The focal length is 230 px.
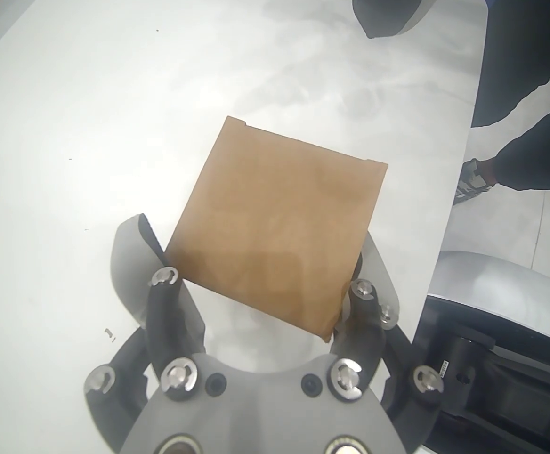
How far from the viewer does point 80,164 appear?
204 mm

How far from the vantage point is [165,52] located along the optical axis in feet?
0.760

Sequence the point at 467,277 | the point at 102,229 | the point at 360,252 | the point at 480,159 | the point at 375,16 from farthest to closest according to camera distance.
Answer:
1. the point at 480,159
2. the point at 467,277
3. the point at 102,229
4. the point at 375,16
5. the point at 360,252

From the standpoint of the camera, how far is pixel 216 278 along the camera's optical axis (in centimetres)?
10.2

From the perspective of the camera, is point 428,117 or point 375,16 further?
point 428,117

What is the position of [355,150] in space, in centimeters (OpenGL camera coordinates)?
(7.0, 6.7, -19.8)

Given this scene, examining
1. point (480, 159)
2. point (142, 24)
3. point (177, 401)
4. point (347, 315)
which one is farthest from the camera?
point (480, 159)

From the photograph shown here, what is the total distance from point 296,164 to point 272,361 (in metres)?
0.139

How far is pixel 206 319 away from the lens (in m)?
0.169

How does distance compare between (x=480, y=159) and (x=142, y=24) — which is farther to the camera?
(x=480, y=159)

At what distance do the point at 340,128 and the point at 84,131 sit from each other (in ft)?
0.826

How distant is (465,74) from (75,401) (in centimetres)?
45.8

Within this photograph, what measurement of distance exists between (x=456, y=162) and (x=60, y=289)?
36.1 cm

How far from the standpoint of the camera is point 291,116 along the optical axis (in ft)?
0.680

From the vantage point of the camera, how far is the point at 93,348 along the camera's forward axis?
0.546ft

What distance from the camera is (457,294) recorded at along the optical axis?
0.478m

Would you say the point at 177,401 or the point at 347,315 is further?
the point at 347,315

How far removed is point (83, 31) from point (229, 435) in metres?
0.418

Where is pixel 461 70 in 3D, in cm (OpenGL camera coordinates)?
(18.7, 15.7, -21.6)

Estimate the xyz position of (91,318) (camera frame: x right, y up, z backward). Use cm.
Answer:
(-15.0, -7.5, -17.2)

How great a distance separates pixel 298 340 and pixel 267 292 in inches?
3.40

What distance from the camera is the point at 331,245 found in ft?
0.328

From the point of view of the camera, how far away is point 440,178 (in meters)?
0.191
